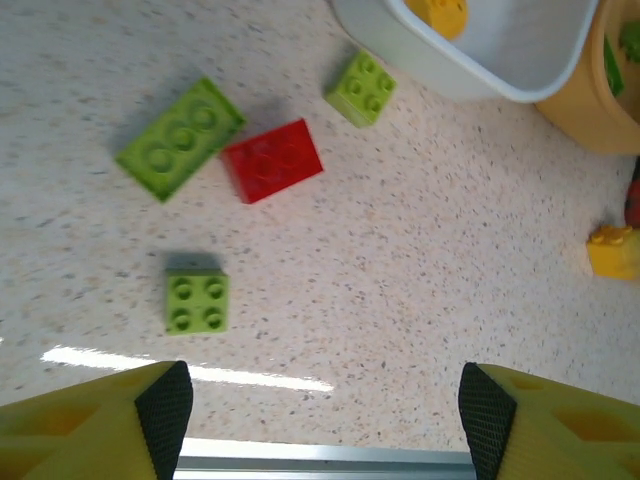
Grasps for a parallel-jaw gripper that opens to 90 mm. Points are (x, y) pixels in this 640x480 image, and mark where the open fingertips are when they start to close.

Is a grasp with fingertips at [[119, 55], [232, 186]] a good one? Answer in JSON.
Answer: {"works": false, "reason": "finger_hits_object"}

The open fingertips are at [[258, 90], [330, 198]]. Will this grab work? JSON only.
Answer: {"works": true}

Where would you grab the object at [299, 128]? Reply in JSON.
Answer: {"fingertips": [[191, 59], [250, 220]]}

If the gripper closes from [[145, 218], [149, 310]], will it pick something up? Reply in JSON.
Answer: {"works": false, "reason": "finger_hits_object"}

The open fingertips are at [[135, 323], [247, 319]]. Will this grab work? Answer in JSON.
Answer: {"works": true}

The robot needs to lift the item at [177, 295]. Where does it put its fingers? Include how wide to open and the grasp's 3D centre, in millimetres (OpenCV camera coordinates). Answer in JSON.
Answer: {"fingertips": [[141, 299], [242, 295]], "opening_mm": 54, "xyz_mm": [-70, 32, 216]}

